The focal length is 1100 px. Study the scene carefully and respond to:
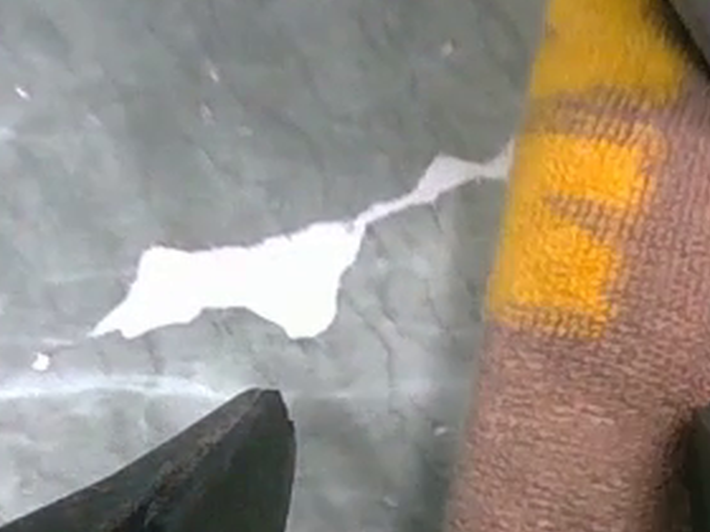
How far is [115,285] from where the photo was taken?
0.535 feet

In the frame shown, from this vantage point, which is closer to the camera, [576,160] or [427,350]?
[576,160]

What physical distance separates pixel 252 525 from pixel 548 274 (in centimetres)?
4.9

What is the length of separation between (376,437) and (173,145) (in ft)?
0.170

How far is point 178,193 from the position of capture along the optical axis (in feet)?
0.540

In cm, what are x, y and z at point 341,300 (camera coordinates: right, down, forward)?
(-0.2, 0.5, 16.6)

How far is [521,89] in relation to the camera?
6.69 inches

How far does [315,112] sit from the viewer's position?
6.57 inches

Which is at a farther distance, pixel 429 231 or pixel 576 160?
pixel 429 231

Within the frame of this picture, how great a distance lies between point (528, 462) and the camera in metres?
0.143

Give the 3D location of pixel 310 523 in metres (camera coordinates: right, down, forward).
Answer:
(-0.006, 0.038, 0.164)

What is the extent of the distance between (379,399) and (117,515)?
0.223 ft

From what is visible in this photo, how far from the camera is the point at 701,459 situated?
128 millimetres

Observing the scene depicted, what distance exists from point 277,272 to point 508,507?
4.9 cm

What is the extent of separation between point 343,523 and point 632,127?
7.1 cm

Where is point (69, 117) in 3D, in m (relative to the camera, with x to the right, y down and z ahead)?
(-0.039, -0.021, 0.164)

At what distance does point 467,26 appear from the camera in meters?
0.170

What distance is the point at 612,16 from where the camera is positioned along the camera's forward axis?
0.145 m

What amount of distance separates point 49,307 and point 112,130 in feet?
0.087

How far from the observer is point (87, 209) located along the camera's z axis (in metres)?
0.163
